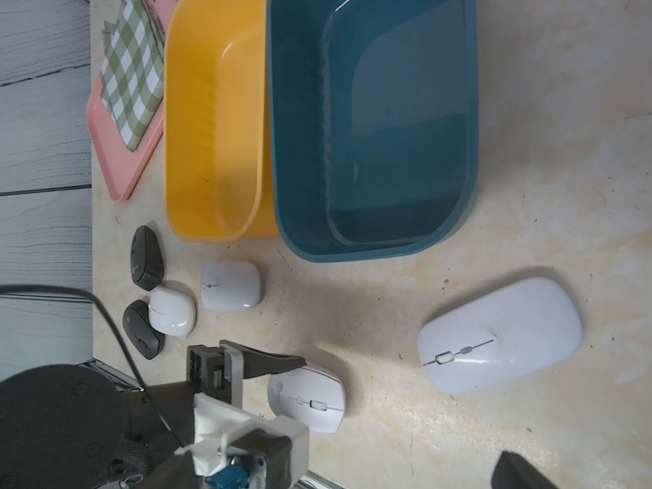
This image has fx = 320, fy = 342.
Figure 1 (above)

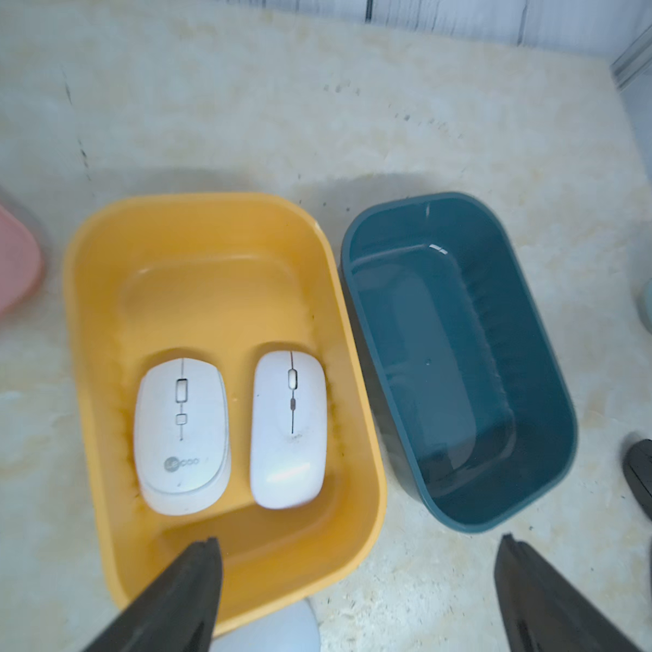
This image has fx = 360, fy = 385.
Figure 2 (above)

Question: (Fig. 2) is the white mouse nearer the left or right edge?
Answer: left

